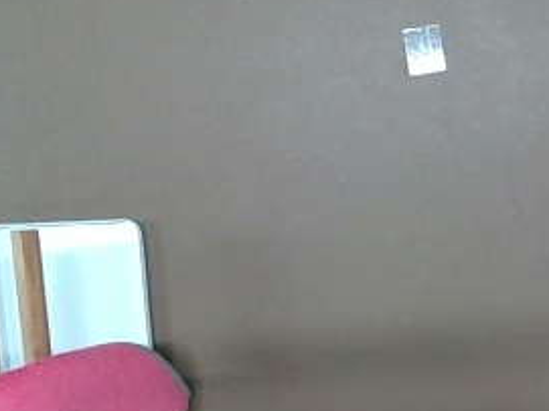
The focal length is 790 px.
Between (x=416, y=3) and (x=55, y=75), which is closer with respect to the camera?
(x=416, y=3)

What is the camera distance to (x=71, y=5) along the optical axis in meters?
0.559

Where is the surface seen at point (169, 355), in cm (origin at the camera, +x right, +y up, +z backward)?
(-7.2, -10.5, -55.9)

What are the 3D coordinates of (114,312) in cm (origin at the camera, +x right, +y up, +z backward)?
(-10.8, -7.5, -56.0)

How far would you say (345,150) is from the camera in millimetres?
527

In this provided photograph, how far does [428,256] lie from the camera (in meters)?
0.519

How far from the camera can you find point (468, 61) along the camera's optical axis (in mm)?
508

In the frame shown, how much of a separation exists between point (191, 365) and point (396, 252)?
164 mm

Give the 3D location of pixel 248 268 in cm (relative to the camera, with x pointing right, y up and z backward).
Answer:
(-1.6, -4.3, -54.5)

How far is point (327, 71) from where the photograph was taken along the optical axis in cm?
52.7

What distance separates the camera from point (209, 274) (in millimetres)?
550

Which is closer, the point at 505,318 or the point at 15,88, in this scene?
the point at 505,318

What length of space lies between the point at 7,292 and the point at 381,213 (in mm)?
265

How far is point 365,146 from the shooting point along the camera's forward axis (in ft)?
1.720

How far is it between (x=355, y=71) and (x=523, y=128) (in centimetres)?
11.7

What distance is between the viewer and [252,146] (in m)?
0.540

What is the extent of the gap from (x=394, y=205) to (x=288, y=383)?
0.471 ft

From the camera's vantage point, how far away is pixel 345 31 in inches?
20.61

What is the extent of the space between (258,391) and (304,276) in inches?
3.47

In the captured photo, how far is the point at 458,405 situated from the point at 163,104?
0.286 metres
